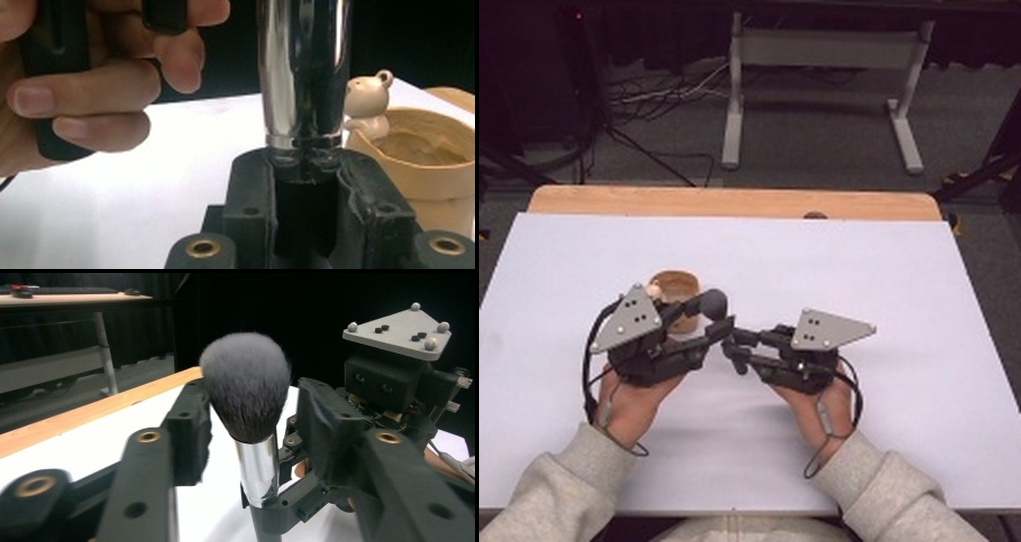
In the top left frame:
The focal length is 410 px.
If I'm looking through this camera, how far away is pixel [451, 159], in centimeters? Roughly is fine. Answer: 23 centimeters
Estimate how far from the lens pixel [255, 262] is. [centimeters] Roughly is fine. Answer: 7 centimeters
Am I right that pixel [73, 88] is closer to the camera than pixel [330, 201], or not? Answer yes or no. Answer: no
What is the true 3D distance from pixel [451, 159] to pixel [390, 236], in centimeters? Roughly is fine. Answer: 19 centimeters
what is distance of pixel [390, 236] to the camera
[centimeters] Roughly is fine. Answer: 6 centimeters
I'd like the distance from the camera to pixel [393, 247]. [centimeters] Roughly is fine. Answer: 7 centimeters
Give the 3D distance separating pixel [393, 247] and pixel [73, 88]. [centimeters] Roughly is fine. Answer: 13 centimeters
Depth estimate for pixel [287, 139], please. [centimeters] Roughly is fine. Answer: 8 centimeters
